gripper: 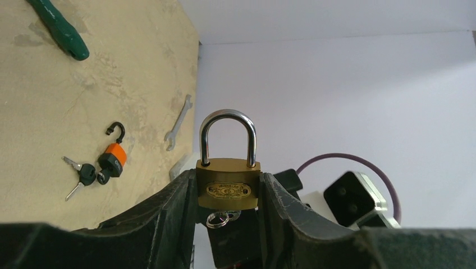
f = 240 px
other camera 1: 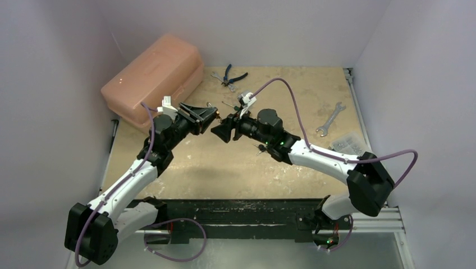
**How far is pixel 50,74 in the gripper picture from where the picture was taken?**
0.304 metres.

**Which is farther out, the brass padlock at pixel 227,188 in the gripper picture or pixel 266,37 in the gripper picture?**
Pixel 266,37 in the gripper picture.

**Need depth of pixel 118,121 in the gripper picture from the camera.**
0.439 metres.

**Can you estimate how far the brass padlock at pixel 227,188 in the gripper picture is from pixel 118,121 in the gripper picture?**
0.381 metres.

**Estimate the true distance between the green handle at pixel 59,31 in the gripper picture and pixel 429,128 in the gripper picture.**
0.943 metres.

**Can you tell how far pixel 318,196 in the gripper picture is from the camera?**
0.237 metres.

